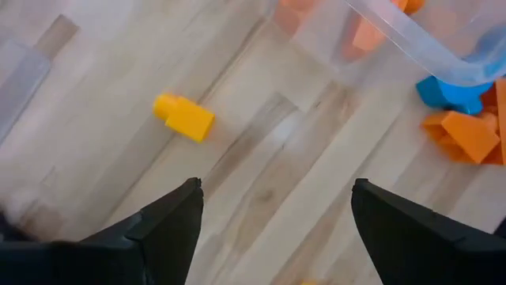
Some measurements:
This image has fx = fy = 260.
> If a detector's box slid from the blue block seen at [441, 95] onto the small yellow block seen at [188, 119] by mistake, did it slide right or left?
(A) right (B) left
B
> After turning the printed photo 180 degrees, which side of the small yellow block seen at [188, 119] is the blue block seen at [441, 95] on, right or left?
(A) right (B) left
B
